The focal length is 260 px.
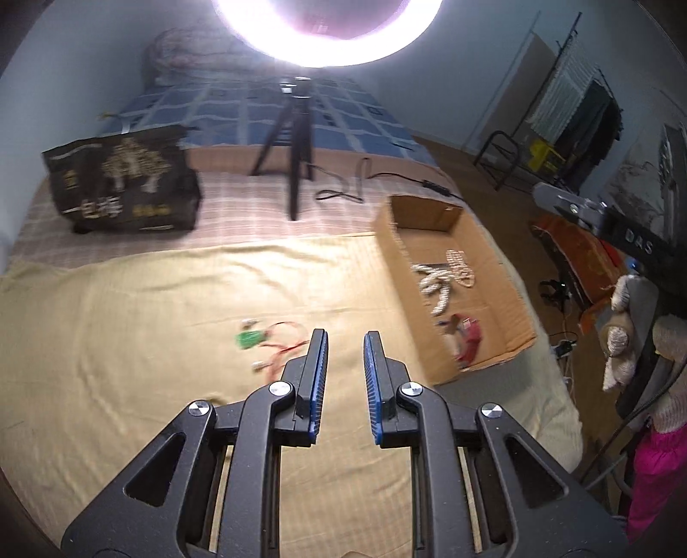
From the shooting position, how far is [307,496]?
0.572 feet

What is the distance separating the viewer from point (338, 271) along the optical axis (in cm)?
33.9

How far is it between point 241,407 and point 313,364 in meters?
0.032

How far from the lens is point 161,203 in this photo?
26.0cm

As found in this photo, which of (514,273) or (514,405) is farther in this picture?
(514,273)

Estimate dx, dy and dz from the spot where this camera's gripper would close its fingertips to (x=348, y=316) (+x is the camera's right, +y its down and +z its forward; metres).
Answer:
(0.006, 0.019, 0.173)

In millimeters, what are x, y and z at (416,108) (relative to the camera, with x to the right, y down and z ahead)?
(519, -1162, 1588)

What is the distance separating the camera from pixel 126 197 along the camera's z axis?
23.7 cm

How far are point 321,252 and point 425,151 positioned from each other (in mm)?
609

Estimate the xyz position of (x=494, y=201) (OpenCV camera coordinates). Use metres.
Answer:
(0.993, -0.457, 1.502)

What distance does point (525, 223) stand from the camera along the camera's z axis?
4.863ft

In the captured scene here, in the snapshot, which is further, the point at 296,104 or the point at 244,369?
the point at 296,104

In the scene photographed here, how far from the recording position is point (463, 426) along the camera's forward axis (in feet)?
0.204

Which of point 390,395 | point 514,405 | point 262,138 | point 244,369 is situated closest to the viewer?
point 390,395

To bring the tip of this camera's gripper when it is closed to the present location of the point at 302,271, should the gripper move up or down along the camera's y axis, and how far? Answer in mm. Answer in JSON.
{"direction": "up", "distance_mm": 33}

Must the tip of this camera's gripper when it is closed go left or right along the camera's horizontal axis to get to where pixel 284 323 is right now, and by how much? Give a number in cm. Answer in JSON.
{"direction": "left", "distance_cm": 6.4}

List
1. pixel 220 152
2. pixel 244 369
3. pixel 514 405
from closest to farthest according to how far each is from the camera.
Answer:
pixel 244 369
pixel 514 405
pixel 220 152

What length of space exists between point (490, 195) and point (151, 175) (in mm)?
1821

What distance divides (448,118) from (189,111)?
1.831m

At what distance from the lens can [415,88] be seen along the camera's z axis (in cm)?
144.8

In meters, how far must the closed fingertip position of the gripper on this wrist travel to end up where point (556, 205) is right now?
0.168

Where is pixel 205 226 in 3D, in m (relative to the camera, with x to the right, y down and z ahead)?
(-0.190, -0.061, 0.325)

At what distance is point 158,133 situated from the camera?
202mm

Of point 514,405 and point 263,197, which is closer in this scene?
point 514,405

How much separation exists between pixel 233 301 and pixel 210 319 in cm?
3.5

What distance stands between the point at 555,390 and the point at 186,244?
2.058ft

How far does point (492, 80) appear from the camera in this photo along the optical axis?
4.561 ft
